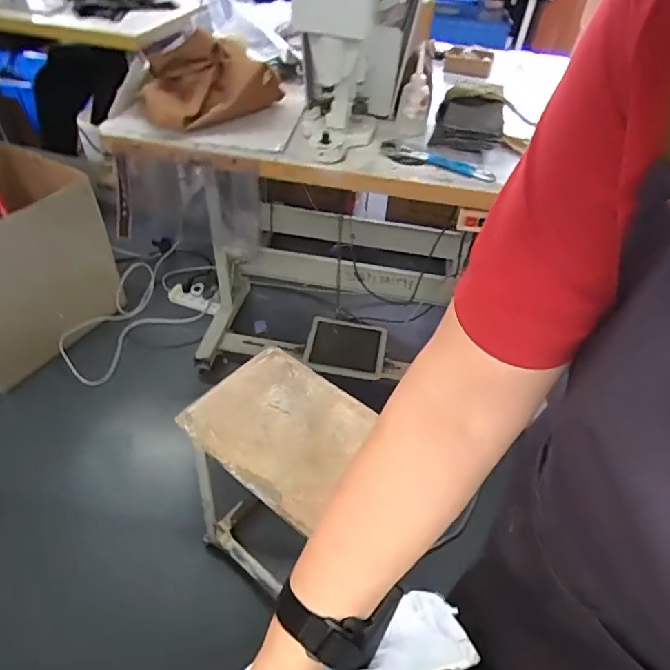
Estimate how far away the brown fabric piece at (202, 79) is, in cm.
106.2
